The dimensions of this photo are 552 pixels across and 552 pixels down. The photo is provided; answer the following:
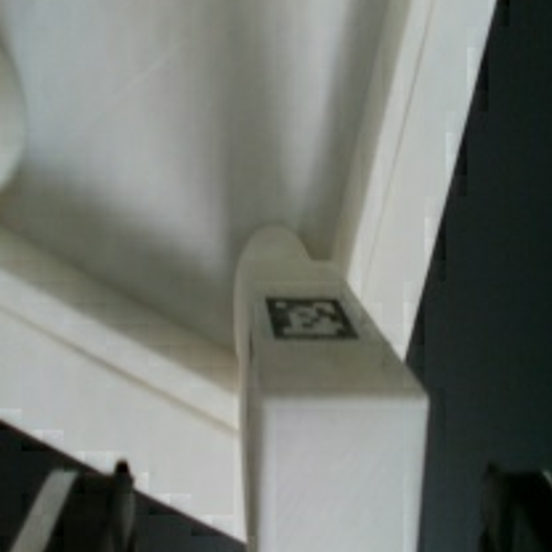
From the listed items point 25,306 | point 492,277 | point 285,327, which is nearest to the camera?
point 285,327

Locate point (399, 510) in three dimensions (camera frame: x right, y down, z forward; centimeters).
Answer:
(2.2, 2.3, 7.3)

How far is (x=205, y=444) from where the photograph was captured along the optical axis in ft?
0.457

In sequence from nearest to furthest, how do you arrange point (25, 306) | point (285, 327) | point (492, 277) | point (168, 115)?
point (285, 327) < point (25, 306) < point (168, 115) < point (492, 277)

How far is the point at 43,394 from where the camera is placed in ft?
0.428

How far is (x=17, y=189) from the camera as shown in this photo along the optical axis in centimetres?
14.8

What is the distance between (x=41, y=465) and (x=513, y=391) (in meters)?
0.199

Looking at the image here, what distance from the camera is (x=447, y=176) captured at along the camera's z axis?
5.67 inches

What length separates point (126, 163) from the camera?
15.3 cm

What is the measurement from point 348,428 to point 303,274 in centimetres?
5.2

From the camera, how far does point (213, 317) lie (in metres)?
0.161

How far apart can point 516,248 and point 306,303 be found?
4.82 inches

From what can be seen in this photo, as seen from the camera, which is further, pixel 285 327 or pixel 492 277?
pixel 492 277

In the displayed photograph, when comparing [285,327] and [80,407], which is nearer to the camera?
[285,327]

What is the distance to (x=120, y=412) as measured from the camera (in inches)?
5.29

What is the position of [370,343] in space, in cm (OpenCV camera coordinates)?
(2.0, 0.8, 8.7)

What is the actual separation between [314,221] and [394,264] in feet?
0.111

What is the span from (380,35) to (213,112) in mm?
66

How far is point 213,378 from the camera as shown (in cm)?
13.9

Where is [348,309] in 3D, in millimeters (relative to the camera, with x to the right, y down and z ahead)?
(18, 5, 102)

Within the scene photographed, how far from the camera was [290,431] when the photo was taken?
0.069 meters

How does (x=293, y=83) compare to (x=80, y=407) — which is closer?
(x=80, y=407)
